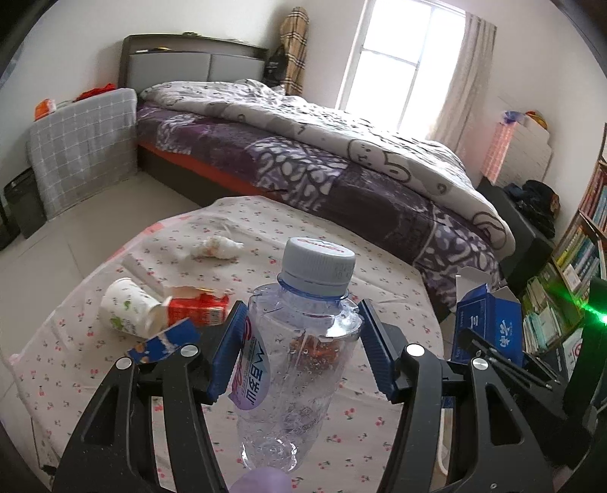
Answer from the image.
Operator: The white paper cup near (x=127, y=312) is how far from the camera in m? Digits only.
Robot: 0.222
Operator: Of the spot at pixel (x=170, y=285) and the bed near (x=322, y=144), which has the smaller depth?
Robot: spot at pixel (x=170, y=285)
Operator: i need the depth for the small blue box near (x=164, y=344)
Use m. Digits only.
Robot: 0.224
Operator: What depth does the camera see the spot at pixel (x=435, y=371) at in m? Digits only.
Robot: 0.061
